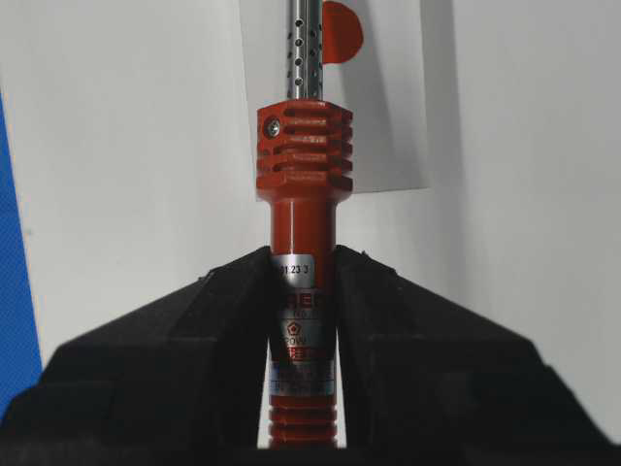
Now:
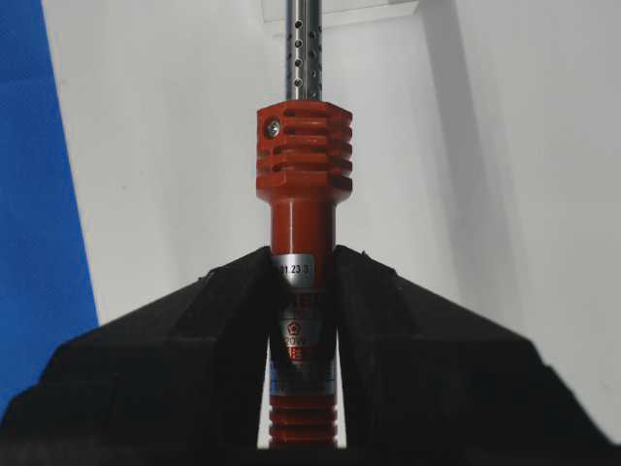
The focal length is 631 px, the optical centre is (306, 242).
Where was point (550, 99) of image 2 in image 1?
[579, 285]
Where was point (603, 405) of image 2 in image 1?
out of view
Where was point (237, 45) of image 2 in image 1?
[239, 200]
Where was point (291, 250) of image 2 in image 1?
moved
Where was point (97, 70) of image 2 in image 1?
[81, 215]
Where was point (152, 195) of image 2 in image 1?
hidden
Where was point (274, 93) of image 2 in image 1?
hidden
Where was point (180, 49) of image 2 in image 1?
[175, 199]
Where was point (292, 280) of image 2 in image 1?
moved
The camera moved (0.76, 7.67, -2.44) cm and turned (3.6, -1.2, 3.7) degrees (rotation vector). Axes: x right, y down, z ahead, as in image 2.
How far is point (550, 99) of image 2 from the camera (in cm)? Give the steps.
Match in image 1: (579, 285)
Lens distortion: small
Corrected for the turn = (579, 285) rotated by (-3.6, 1.2, -3.7) degrees = (600, 307)
Disparity in y = 307 - 99 = 208 px
Pixels from centre = 307 - 242 = 65 px
Depth = (focal length × move down - pixels from centre × move ahead) / disparity = (631 × 7.67 - 65 × (-2.44)) / 208 = (4839.77 - (-158.6)) / 208 = 4998.37 / 208 = 24.0 cm
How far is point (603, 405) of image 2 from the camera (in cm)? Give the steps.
Match in image 1: out of view, so can't triangulate
Estimated depth ≈ 24.3 cm
